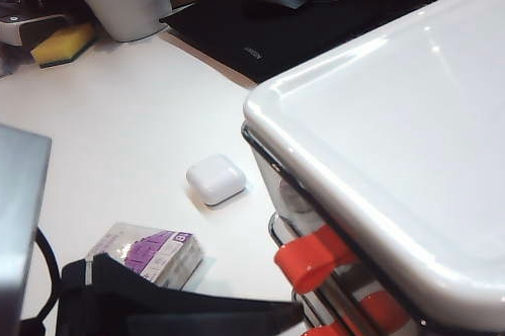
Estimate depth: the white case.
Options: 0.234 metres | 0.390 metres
0.390 metres
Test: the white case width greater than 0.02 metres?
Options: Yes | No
Yes
